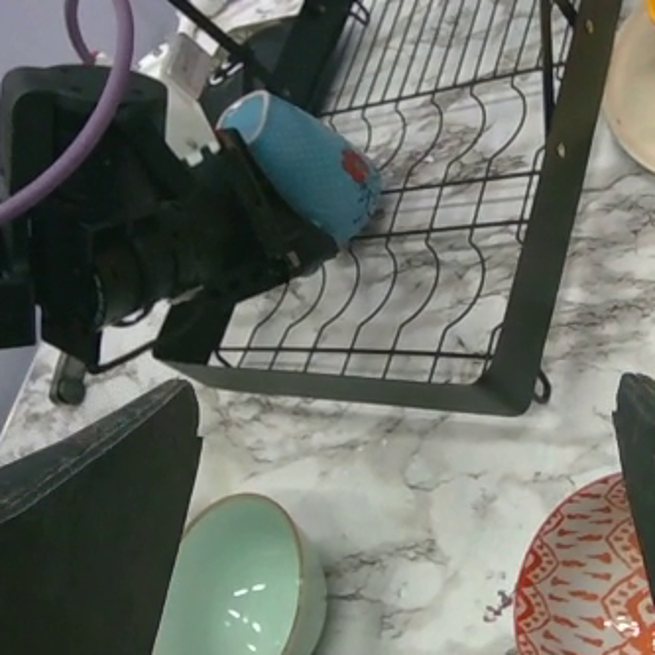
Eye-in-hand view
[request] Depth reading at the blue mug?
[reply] 0.512 m
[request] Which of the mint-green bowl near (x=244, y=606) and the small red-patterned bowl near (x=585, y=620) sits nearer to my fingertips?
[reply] The small red-patterned bowl
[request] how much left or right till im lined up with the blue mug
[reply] Left: 0.066 m
